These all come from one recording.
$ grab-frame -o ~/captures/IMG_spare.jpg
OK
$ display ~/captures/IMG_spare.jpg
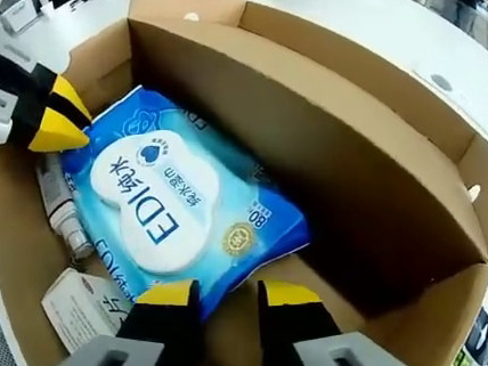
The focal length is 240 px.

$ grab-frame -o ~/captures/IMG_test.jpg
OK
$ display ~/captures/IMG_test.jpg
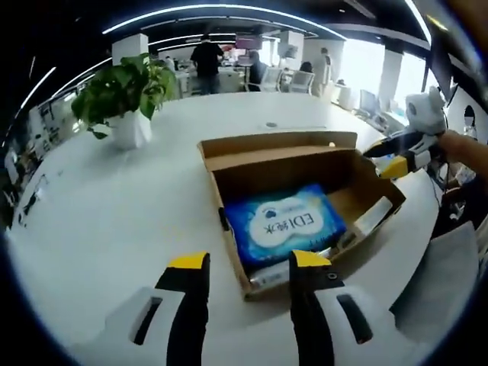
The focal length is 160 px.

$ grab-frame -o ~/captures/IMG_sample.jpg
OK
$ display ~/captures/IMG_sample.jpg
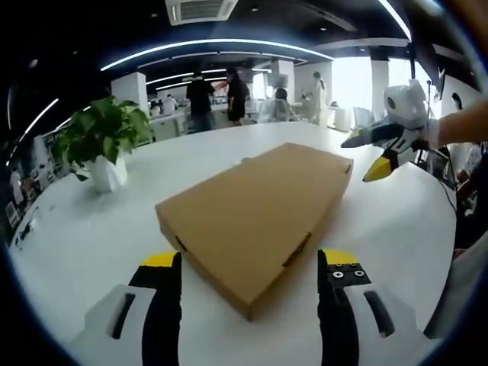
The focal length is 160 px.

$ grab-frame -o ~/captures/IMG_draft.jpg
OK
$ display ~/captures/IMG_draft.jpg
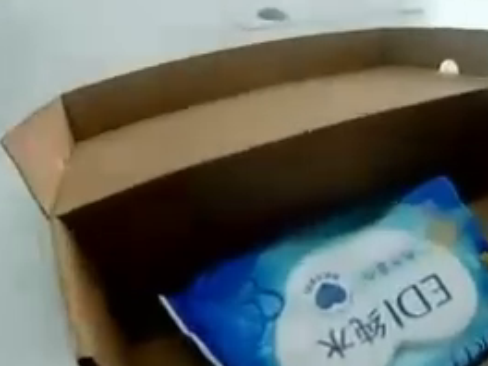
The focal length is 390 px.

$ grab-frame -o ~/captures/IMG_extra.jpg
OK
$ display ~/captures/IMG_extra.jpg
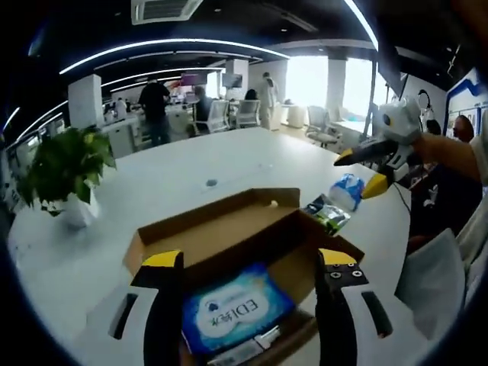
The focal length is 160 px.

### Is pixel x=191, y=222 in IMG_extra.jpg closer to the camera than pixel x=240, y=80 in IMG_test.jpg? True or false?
True

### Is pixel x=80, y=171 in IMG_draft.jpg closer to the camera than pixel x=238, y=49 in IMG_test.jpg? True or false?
True

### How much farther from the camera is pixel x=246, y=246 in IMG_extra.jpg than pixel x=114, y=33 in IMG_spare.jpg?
78 millimeters

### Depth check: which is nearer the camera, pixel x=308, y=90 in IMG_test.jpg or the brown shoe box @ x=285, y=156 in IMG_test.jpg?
The brown shoe box @ x=285, y=156 in IMG_test.jpg

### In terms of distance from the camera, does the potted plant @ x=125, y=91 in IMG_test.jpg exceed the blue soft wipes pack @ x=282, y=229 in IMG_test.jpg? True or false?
True

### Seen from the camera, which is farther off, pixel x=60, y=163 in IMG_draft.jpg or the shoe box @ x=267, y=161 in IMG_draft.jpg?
Pixel x=60, y=163 in IMG_draft.jpg

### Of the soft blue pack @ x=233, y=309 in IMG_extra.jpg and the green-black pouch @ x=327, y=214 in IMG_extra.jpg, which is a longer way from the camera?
The green-black pouch

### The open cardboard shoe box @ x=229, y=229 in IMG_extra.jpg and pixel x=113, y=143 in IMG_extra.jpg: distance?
Approx. 2989 millimeters

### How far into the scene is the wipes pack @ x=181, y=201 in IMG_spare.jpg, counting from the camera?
Approx. 133 millimeters

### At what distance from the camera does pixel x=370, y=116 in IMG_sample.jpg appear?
Approx. 2161 millimeters

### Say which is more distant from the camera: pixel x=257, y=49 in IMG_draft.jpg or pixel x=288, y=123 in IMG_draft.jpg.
Pixel x=257, y=49 in IMG_draft.jpg

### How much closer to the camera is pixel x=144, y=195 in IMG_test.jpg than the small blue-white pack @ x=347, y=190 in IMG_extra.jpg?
136 millimeters

